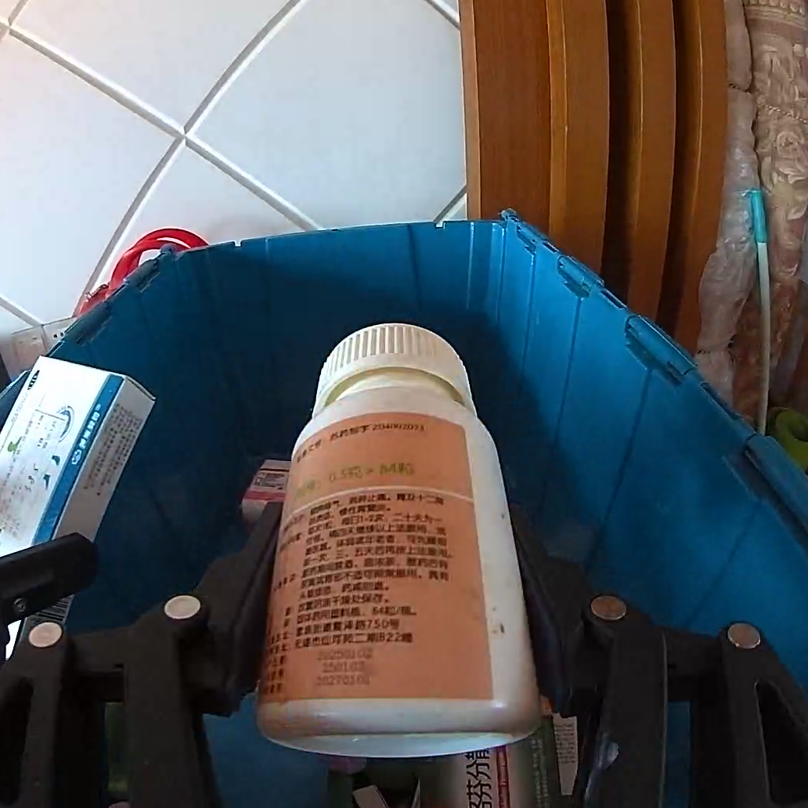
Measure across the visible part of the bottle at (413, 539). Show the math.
True size ≈ 4.5 cm
Edges: (278, 539), (513, 539)
Size in the image = 513 - 278 = 235 px
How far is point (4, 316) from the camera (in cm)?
65.9
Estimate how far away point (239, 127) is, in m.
0.620
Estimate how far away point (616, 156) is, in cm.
62.9
